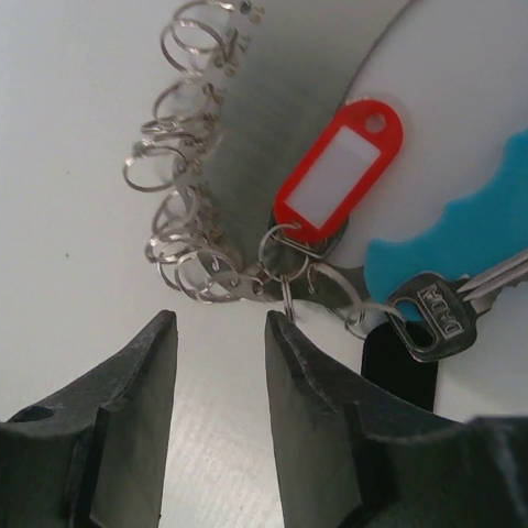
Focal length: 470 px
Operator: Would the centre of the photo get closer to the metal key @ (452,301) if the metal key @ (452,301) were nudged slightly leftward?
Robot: yes
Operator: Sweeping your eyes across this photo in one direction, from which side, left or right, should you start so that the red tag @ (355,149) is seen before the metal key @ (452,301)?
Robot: left
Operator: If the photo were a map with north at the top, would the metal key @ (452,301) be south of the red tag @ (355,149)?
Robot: yes
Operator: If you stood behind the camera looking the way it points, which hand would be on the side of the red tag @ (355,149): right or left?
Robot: right
